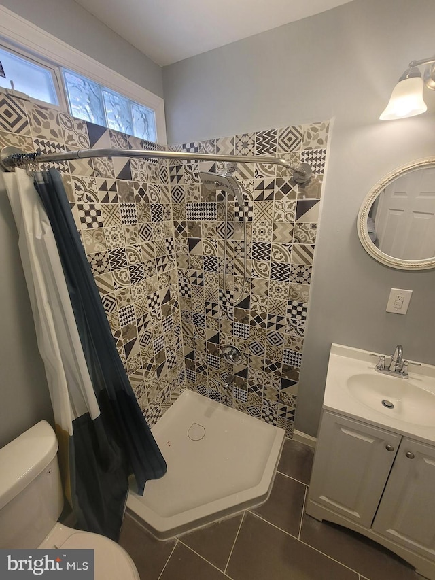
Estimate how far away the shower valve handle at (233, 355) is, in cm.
179.7
